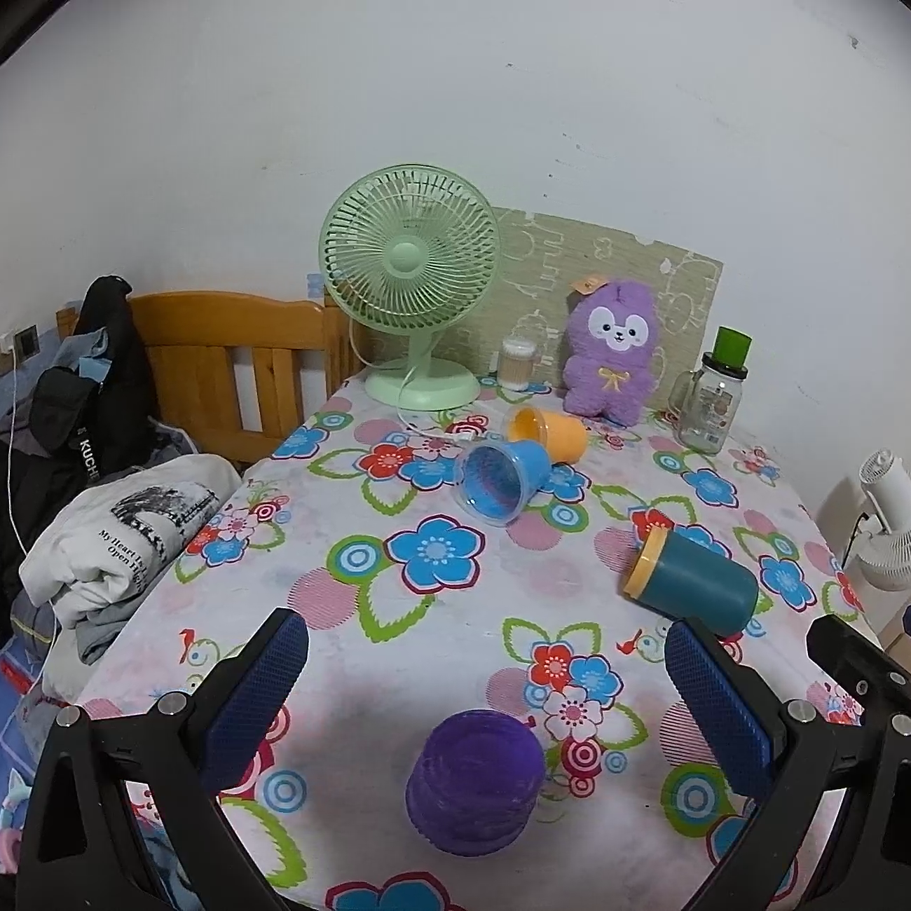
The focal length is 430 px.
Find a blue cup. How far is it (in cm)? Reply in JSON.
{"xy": [497, 481], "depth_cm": 43.2}
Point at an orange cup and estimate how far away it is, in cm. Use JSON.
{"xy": [546, 435], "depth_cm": 44.8}
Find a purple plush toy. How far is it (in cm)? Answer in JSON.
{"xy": [609, 351], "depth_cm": 58.1}
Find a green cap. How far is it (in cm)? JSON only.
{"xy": [731, 347], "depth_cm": 50.8}
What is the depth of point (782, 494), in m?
0.532
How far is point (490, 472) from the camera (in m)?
0.431
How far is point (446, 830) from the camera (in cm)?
15.0
